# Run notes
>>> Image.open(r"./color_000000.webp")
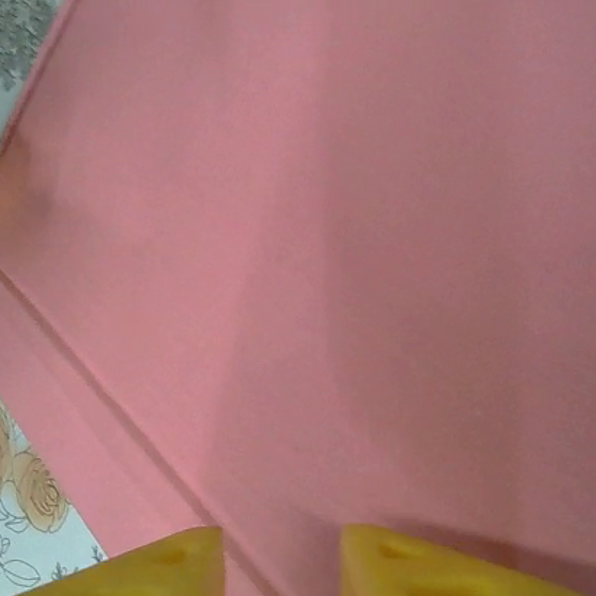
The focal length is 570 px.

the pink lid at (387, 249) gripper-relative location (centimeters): right 2.0 / up 4.2 / forward 3.1
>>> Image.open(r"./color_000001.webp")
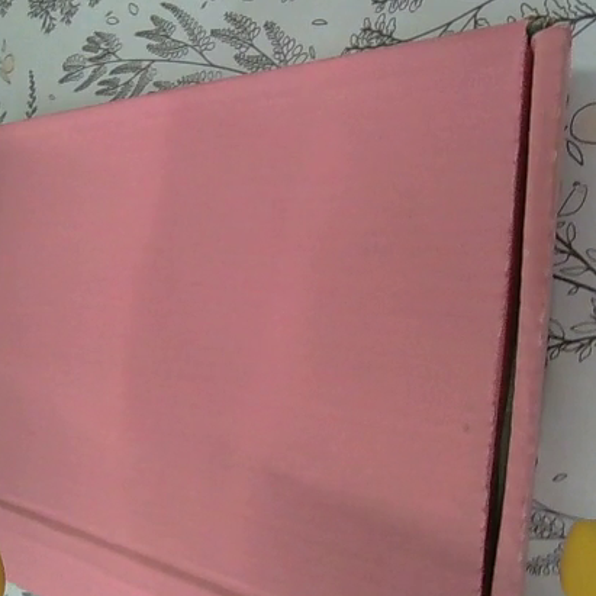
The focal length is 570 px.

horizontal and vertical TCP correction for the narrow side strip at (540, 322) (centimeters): right 4.8 / up 3.0
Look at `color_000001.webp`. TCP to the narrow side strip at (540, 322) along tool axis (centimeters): 2.6
